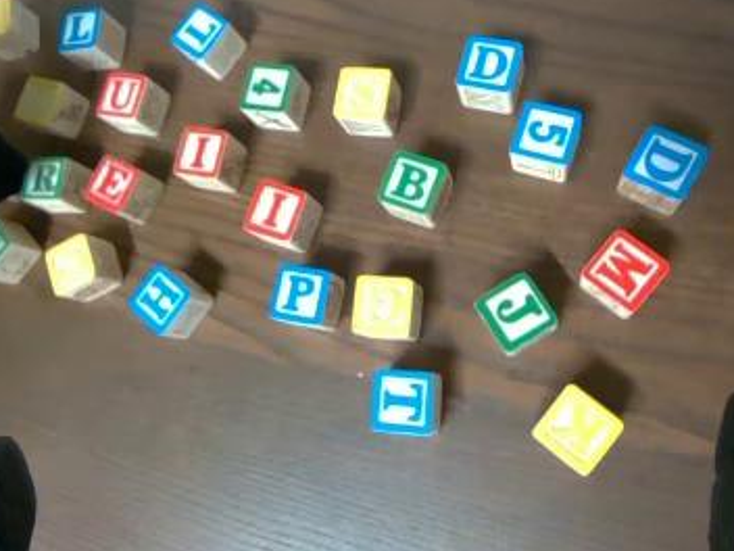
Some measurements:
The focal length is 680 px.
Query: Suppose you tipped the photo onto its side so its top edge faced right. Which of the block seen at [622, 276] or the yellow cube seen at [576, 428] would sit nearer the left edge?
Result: the yellow cube
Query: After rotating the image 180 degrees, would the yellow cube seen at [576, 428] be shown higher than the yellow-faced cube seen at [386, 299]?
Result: yes
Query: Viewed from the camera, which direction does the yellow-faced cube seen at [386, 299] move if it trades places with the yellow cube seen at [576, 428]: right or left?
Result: right
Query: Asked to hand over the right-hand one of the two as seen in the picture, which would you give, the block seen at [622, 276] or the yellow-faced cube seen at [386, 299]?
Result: the block
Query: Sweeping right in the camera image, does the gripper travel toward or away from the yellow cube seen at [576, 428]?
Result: toward
